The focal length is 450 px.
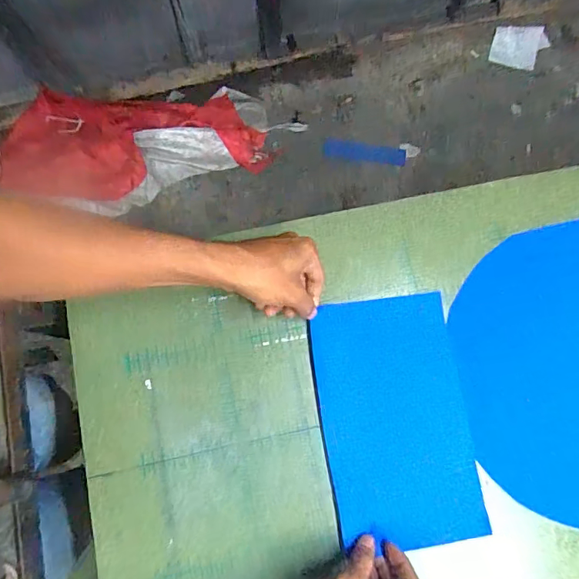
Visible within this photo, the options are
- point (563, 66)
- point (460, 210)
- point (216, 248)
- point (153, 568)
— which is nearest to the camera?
point (216, 248)

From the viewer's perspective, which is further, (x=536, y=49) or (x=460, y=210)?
(x=536, y=49)

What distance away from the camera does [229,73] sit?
4.712 ft

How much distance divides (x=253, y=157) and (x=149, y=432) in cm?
108.8

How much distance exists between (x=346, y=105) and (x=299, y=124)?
190mm

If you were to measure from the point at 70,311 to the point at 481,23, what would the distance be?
1.635 m

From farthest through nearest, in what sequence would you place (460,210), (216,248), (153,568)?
(460,210)
(153,568)
(216,248)

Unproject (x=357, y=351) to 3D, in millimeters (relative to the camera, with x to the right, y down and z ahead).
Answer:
(75, 68, 498)

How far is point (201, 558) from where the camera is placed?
44.1cm

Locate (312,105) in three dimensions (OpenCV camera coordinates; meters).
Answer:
(0.075, -0.589, 1.458)

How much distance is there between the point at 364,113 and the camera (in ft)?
5.614

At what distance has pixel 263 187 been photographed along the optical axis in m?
1.390

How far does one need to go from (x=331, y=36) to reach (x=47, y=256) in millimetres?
1429

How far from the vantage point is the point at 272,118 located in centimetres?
140.8

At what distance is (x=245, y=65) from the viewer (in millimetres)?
1444

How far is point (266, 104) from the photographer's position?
1398 millimetres

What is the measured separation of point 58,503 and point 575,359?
0.702 m

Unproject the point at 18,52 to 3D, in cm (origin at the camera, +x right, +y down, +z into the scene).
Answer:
(-72.4, -63.2, 121.3)

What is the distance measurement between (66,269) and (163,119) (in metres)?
1.123

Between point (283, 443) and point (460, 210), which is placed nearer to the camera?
point (283, 443)

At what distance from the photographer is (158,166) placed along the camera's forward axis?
134.2 cm

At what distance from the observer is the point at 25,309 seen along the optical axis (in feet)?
1.665

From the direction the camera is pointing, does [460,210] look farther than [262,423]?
Yes
